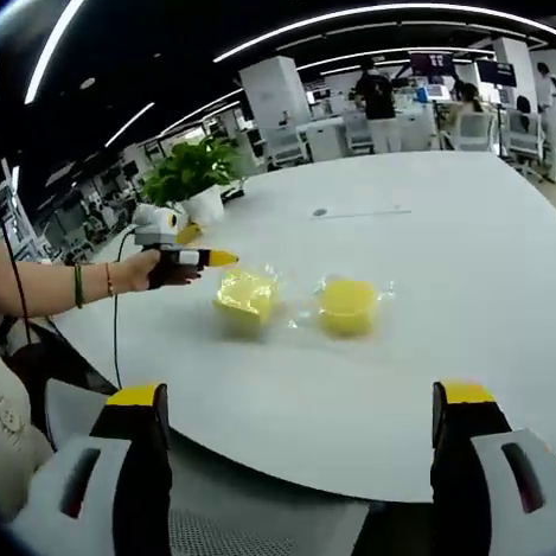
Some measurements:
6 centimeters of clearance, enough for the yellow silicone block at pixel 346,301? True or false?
false
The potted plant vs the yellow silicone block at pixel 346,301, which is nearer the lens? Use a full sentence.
Depth-wise, of the potted plant and the yellow silicone block at pixel 346,301, the nearer is the yellow silicone block.
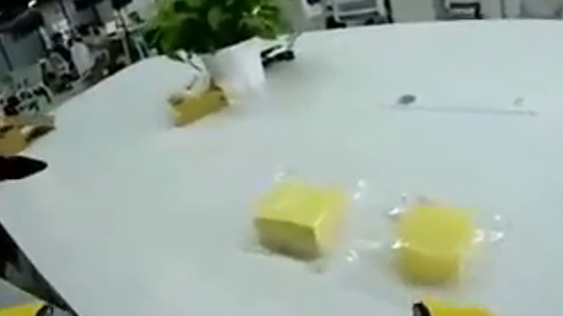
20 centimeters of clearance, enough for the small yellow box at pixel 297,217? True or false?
true
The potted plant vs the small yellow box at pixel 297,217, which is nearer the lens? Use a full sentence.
Depth-wise, of the potted plant and the small yellow box at pixel 297,217, the nearer is the small yellow box.
